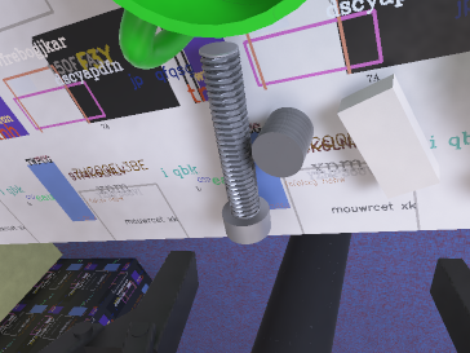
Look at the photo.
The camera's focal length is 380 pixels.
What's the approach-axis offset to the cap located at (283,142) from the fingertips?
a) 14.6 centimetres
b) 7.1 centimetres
b
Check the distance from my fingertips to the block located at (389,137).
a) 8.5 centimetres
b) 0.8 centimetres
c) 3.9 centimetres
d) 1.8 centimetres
a
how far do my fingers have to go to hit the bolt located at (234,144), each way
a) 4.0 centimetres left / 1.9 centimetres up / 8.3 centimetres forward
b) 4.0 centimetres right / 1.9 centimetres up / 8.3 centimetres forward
a
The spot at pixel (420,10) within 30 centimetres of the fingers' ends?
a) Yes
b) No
a
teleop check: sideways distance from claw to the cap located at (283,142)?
1.3 centimetres left
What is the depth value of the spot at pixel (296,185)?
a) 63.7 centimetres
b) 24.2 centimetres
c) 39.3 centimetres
b
